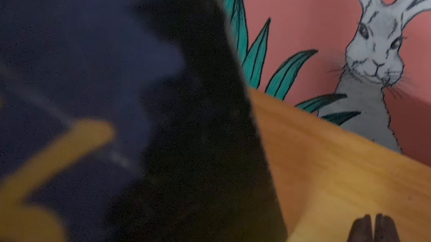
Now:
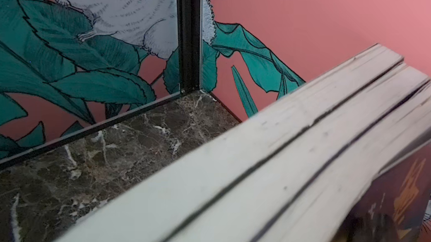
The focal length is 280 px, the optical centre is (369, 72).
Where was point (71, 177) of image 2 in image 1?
out of view
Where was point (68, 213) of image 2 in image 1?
out of view
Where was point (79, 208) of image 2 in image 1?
out of view
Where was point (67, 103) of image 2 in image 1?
out of view
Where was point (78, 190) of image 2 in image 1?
out of view
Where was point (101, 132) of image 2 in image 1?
out of view
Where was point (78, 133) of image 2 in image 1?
out of view
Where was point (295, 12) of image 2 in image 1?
out of view
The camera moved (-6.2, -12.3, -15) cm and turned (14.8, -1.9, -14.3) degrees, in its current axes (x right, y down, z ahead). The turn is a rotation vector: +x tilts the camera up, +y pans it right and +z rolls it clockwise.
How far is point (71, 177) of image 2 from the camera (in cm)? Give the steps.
In image 1: out of view, so can't triangulate
Estimated depth ~ 42.0 cm
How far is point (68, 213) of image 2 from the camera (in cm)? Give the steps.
In image 1: out of view, so can't triangulate
Estimated depth ~ 38.7 cm
